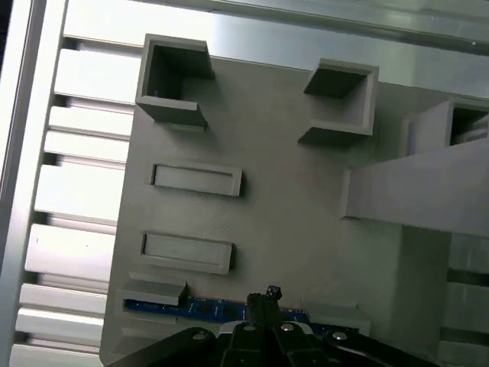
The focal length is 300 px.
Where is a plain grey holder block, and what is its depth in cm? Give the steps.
Location: (172, 60)
Edge pixels: (169, 122), (182, 38)
Size in pixels = √((182 − 169)² + (122 − 38)²) = 85 px
Actual size ≈ 4.8 cm
Distance from the camera = focal length × actual size ÷ size in pixels = 300 × 4.8 ÷ 85 = 16.9 cm
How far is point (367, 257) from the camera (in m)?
0.195
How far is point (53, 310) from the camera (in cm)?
19.7
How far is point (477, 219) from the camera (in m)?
0.088
